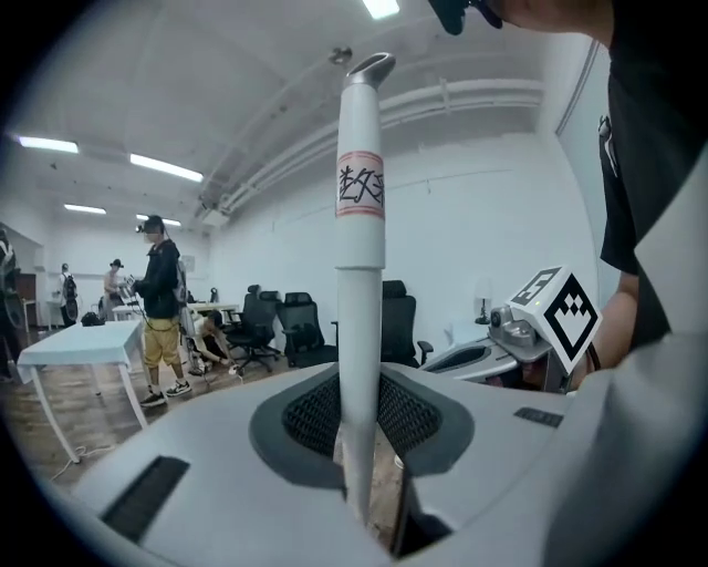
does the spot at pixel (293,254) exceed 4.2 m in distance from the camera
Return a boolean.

False

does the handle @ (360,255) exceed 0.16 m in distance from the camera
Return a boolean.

False

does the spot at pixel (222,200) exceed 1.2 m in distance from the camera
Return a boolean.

True

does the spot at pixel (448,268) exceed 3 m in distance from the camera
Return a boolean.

False

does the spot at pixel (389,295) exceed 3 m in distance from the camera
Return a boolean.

False

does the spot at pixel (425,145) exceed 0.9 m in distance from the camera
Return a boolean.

True

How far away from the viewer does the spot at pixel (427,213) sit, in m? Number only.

1.48

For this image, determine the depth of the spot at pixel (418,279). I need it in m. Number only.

1.53

